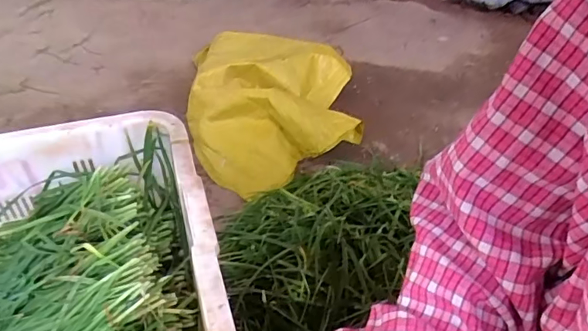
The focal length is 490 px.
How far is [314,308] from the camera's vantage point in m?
0.79

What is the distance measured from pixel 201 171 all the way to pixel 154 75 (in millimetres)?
501

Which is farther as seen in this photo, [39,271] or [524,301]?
[39,271]

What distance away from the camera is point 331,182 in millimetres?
1029

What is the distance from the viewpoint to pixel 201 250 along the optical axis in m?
0.51

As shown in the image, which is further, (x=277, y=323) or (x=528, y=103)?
(x=277, y=323)

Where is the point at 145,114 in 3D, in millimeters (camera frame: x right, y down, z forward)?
(-219, -75, 717)

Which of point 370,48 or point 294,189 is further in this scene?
point 370,48

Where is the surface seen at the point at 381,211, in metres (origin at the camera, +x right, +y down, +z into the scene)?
(0.156, 0.082, 0.889)

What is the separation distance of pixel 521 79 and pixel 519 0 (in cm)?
179.4

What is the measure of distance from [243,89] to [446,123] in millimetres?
556

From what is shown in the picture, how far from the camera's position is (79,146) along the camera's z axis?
707mm

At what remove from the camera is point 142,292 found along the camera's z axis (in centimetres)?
51.0

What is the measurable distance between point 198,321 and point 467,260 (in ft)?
1.24

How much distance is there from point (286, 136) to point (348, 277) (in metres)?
0.49

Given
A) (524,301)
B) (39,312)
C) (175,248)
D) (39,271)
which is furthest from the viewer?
(175,248)

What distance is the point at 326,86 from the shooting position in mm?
1339

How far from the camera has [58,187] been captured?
2.270 ft

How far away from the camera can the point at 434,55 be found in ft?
5.44

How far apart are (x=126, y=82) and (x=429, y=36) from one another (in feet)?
3.42

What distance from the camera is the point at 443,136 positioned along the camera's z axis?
1303mm

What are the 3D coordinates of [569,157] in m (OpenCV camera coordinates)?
(0.157, -0.004, 0.288)

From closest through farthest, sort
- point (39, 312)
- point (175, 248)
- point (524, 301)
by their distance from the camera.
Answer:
point (524, 301), point (39, 312), point (175, 248)
